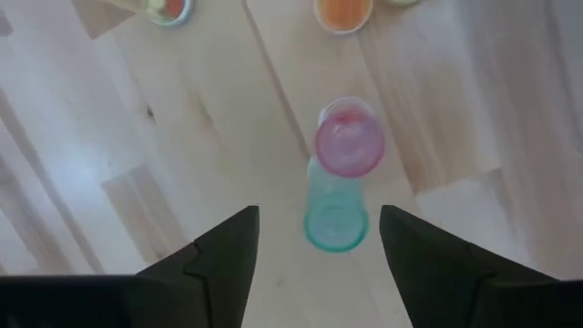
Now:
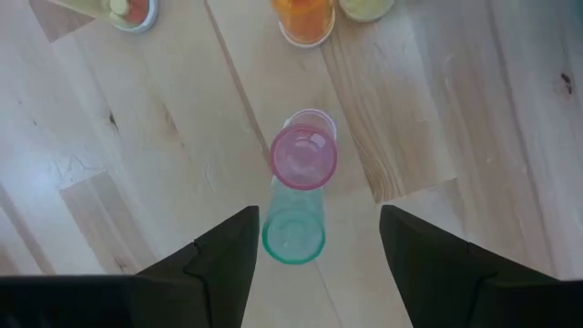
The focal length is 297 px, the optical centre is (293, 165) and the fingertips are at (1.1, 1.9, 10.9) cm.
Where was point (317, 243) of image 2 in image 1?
[358, 231]
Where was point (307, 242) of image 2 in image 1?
[348, 230]
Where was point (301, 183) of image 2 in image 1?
[348, 170]
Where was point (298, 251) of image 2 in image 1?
[339, 239]
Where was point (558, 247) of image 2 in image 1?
out of view
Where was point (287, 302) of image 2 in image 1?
[327, 288]
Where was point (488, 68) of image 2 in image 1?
[539, 49]
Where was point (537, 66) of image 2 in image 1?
out of view
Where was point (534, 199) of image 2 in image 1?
out of view
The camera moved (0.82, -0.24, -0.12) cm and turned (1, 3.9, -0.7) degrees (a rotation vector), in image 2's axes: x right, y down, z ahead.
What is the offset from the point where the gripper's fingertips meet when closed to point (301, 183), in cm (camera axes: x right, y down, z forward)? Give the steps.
In image 1: (348, 170)
Lens distortion: small
Corrected for the turn = (348, 170) rotated by (-1, -3.9, 0.7) degrees = (327, 176)
Shift in x = 327 - 301 = 26 px
Pixels from centre = 327 - 293 = 34 px
Depth = (focal length · move right - pixels from centre · move ahead) / shift = (297 · 0.82 - 34 · (-0.12)) / 26 = (243.54 - (-4.08)) / 26 = 247.62 / 26 = 9.5 cm
Right of the camera = (x - centre x) · depth / focal length = (301 - 293) · 9.5 / 297 = 0.3 cm
Down from the camera = (y - centre y) · depth / focal length = (183 - 165) · 9.5 / 297 = 0.6 cm
Offset = (right, down, depth) - fingertips = (0.3, 0.6, 9.5) - (1.1, 1.9, 10.9) = (-0.8, -1.3, -1.4) cm
Between the fingers? maybe
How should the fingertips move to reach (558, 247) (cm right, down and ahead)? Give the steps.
In image 1: out of view, so can't triangulate
Depth ≈ 15.7 cm
Right of the camera ≈ 14.2 cm
Down from the camera ≈ 4.4 cm
Offset = (right, down, depth) - fingertips = (14.2, 4.4, 15.7) - (1.1, 1.9, 10.9) = (13.1, 2.5, 4.8) cm
Between the fingers? no
